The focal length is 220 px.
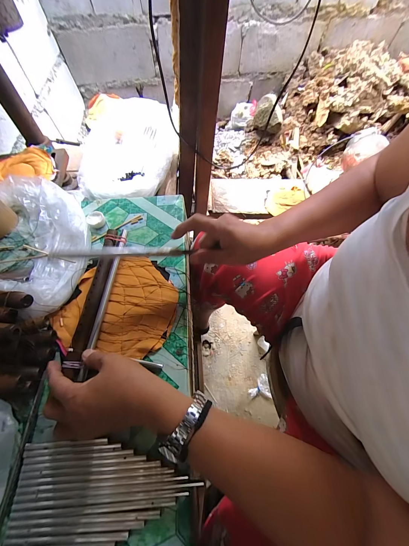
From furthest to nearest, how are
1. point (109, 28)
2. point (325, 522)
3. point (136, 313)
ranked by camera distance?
point (109, 28)
point (136, 313)
point (325, 522)

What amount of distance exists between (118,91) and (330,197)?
1398mm

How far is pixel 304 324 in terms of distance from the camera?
12.67 inches

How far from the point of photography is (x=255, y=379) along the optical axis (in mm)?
829

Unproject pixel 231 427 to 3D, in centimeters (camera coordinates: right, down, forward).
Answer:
(2.7, 15.8, 23.0)

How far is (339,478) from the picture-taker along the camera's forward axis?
20.5 cm

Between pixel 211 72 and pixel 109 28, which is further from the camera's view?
pixel 109 28

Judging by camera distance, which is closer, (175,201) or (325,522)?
(325,522)

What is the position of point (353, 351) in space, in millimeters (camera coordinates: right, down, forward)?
(137, 73, 207)

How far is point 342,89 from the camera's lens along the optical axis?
104.2 cm

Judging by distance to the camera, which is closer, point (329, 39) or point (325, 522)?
point (325, 522)

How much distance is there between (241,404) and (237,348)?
191 mm

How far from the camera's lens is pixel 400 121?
3.574 ft

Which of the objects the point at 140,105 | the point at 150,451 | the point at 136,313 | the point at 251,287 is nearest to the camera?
the point at 150,451

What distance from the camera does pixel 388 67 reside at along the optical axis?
102.5 cm

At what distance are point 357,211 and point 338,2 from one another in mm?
1442

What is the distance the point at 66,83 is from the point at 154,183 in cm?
102.0

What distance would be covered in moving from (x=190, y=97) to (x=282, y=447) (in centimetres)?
64.6

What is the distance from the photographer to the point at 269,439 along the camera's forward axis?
0.23 metres

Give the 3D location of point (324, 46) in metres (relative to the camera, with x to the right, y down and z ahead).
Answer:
(0.618, -1.170, 1.156)

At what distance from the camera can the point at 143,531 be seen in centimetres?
22.8

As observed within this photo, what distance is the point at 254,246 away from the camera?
0.992ft

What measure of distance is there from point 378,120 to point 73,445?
1.61m
